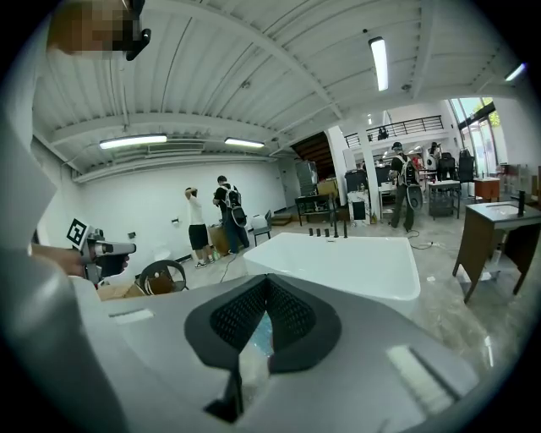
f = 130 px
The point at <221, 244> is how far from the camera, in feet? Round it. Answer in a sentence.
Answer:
The point at <221, 244> sits about 11 ft away.
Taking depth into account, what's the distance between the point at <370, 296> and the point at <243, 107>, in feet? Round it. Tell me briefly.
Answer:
Best guess: 11 ft.
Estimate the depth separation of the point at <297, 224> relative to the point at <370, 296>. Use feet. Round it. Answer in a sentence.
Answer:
The gap is 13 ft.
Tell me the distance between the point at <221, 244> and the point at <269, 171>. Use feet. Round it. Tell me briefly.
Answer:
roughly 13 ft
